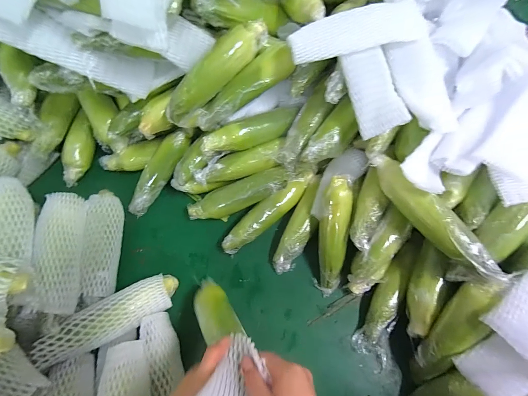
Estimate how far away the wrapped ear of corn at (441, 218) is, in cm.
41.7
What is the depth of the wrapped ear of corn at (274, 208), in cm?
55.9
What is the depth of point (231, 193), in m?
0.531
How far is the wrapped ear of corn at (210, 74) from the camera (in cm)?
46.7
